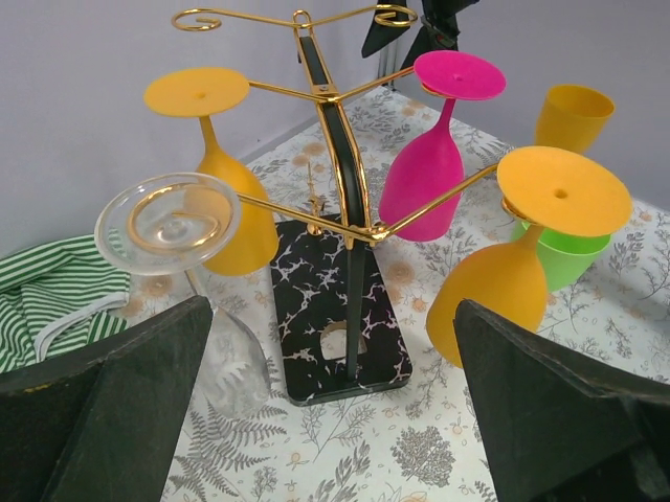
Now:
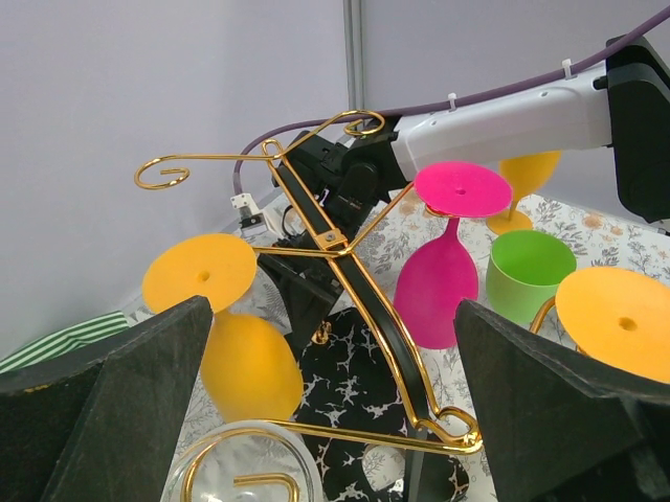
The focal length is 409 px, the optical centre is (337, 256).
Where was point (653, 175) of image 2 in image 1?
moved
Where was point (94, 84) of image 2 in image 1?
out of view
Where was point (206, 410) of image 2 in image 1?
hidden
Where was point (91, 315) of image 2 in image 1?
[89, 230]
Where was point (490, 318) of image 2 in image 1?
on the gripper
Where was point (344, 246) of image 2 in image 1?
moved
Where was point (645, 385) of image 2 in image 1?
on the gripper
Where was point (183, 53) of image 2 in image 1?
out of view
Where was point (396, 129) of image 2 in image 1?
moved
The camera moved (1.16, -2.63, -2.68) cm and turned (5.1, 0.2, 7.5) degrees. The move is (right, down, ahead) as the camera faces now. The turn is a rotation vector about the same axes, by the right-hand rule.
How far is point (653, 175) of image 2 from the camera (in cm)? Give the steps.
In image 1: it moved, so can't triangulate
Depth ≈ 30.3 cm
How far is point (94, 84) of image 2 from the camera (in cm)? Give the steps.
In image 1: out of view, so can't triangulate
Depth ≈ 48.7 cm
